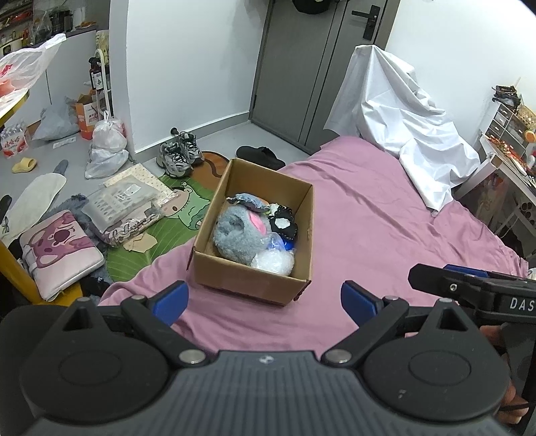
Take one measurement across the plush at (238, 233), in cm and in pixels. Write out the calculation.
Physical span ≈ 8.0 cm
Opposite edges: (215, 225), (265, 243)
Span in pixels = sqrt((265 - 215)^2 + (243 - 225)^2) = 53 px
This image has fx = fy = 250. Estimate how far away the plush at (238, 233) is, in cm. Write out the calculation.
Depth = focal length * physical span / span in pixels = 250 * 8.0 / 53 = 37.7 cm
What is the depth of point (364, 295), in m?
0.109
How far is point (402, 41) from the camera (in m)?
0.809
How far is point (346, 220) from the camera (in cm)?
50.6
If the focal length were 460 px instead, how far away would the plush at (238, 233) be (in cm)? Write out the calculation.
Depth = focal length * physical span / span in pixels = 460 * 8.0 / 53 = 69.4 cm
